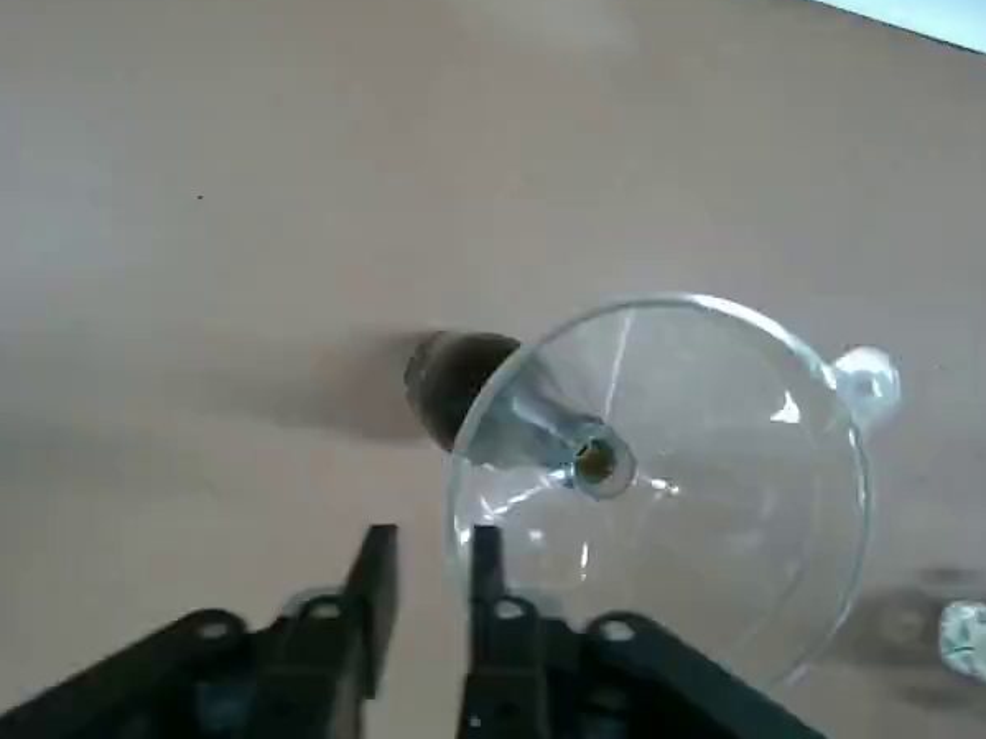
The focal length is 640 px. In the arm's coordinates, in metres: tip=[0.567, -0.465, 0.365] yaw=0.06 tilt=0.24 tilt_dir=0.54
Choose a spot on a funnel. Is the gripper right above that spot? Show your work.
Funnel: at (667, 478)
Where the gripper would land: (371, 408)
Error right in the picture ≈ 0.102 m
Error up in the picture ≈ 0.000 m
Picture right, in the arm's axes = (cos(yaw), sin(yaw)) = (cos(0.06), sin(0.06)) = (0.998, 0.060)
Picture up, in the arm's axes = (-sin(yaw), cos(yaw)) = (-0.060, 0.998)
Move = error right × picture right + error up × picture up = 0.102 × (0.998, 0.060) + 0.000 × (-0.060, 0.998) = (0.102, 0.006) m
Goal = tip + move = (0.567, -0.465) + (0.102, 0.006) = (0.669, -0.459) m
Length of the move = √(0.102² + 0.006²) = 0.102 m
Lined up (within 0.02 m)? 0.102 ≥ 0.02, so no
